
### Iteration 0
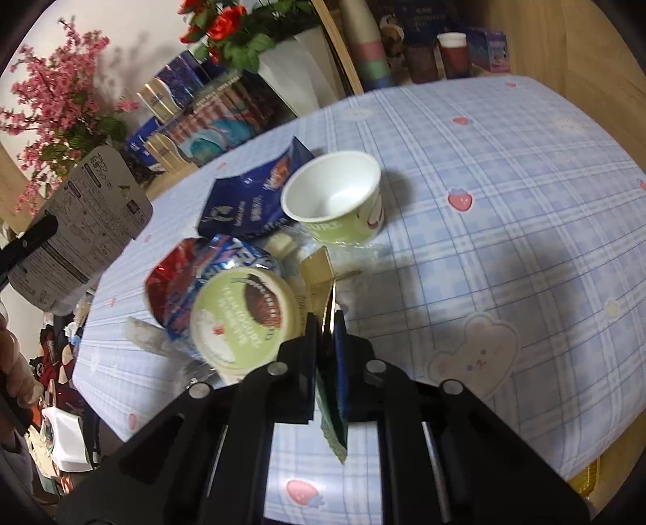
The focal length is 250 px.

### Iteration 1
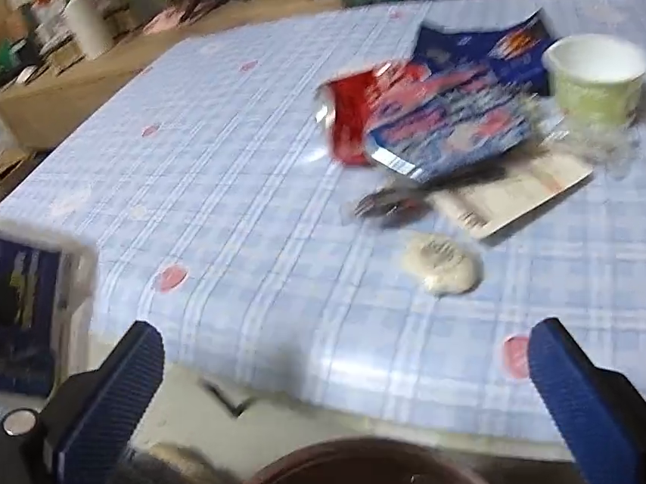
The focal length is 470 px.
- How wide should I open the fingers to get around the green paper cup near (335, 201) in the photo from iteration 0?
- roughly 8.5 cm
